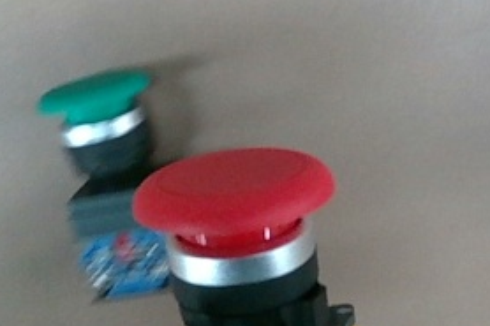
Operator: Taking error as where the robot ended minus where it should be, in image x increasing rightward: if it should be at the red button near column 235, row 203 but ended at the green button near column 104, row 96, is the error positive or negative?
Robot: negative
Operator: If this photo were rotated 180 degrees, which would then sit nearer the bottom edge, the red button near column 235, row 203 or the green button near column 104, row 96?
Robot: the green button
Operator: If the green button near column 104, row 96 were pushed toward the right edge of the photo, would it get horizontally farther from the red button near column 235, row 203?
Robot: no
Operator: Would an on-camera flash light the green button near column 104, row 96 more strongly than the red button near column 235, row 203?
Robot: no
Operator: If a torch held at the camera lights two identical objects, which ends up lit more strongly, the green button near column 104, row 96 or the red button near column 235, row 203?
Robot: the red button
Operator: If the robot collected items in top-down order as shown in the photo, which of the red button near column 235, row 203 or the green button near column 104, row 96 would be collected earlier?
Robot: the green button
